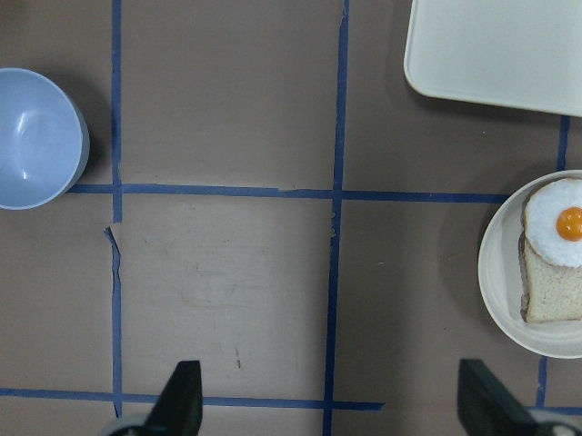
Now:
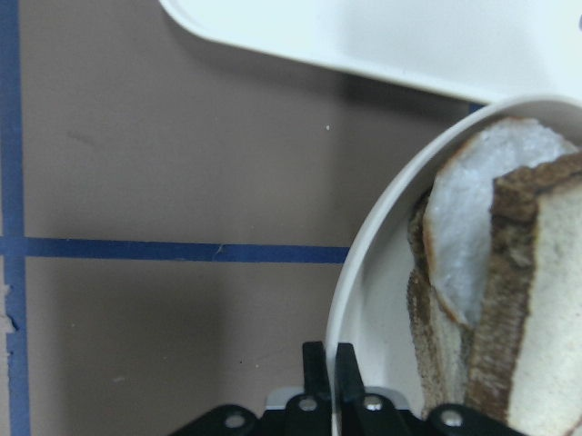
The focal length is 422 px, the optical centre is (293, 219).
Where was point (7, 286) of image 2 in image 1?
[334, 213]
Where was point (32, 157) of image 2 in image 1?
[347, 153]
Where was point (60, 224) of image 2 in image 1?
[357, 184]
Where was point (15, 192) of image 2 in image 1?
[339, 169]
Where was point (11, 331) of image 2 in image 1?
[333, 235]
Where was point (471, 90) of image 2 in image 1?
[561, 108]
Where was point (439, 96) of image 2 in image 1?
[543, 113]
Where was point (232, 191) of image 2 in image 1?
[436, 166]
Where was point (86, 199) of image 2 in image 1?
[369, 172]
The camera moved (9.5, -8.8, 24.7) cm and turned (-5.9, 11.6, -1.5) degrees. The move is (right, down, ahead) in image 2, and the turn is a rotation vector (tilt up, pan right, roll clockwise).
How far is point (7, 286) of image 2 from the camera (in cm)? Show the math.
Match in image 1: (334, 213)
Lens distortion: small
Corrected for the turn = (334, 213) rotated by (5.9, -11.6, 1.5) degrees = (249, 169)
Shift in x = 249 - 7 = 242 px
Pixels from centre = 249 - 293 = -44 px
Depth = (focal length * move right - pixels from centre * move ahead) / shift = (422 * 9.5 - (-44) * 24.7) / 242 = (4009 - (-1086.8)) / 242 = 5095.8 / 242 = 21.1 cm
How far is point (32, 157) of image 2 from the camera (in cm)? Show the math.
Match in image 1: (347, 153)
Lens distortion: small
Corrected for the turn = (347, 153) rotated by (5.9, -11.6, 1.5) degrees = (264, 108)
Shift in x = 264 - 32 = 232 px
Pixels from centre = 264 - 293 = -29 px
Depth = (focal length * move right - pixels from centre * move ahead) / shift = (422 * 9.5 - (-29) * 24.7) / 232 = (4009 - (-716.3)) / 232 = 4725.3 / 232 = 20.4 cm
